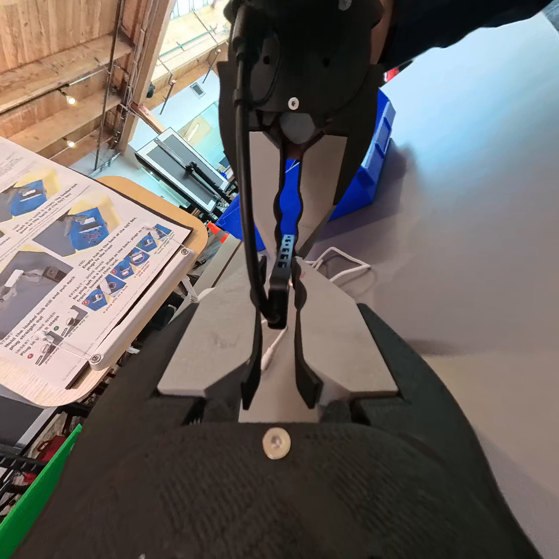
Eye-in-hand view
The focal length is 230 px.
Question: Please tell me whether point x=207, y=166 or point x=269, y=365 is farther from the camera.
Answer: Of the two, point x=207, y=166 and point x=269, y=365, the farther is point x=207, y=166.

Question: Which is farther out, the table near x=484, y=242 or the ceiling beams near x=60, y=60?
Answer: When the table near x=484, y=242 and the ceiling beams near x=60, y=60 are compared by camera distance, the farther is the ceiling beams.

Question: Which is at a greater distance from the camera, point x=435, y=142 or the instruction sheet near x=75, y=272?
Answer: Of point x=435, y=142 and the instruction sheet near x=75, y=272, the one farther from the camera is the instruction sheet near x=75, y=272.

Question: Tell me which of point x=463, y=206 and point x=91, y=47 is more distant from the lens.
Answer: In this photo, of point x=463, y=206 and point x=91, y=47, the more distant one is point x=91, y=47.

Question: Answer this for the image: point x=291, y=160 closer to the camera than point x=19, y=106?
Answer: yes

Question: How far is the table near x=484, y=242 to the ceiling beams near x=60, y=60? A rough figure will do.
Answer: In the real scene, the table near x=484, y=242 and the ceiling beams near x=60, y=60 are separated by 5617 millimeters, point to point.

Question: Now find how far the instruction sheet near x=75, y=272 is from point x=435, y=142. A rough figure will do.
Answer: The Euclidean distance from point x=435, y=142 to the instruction sheet near x=75, y=272 measures 538 millimeters.

